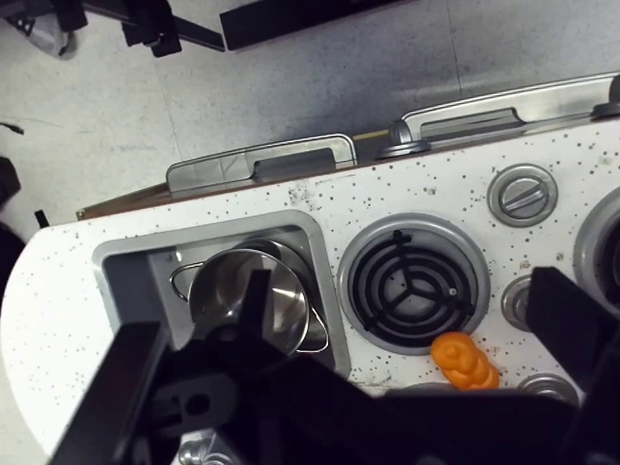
How wide should I open the fingers to get around the burner seen at (413,276)?
Answer: Around 13.4 cm.
Compare the depth of the grey sink basin and the burner seen at (413,276); which is closer to the camera?
Answer: The burner.
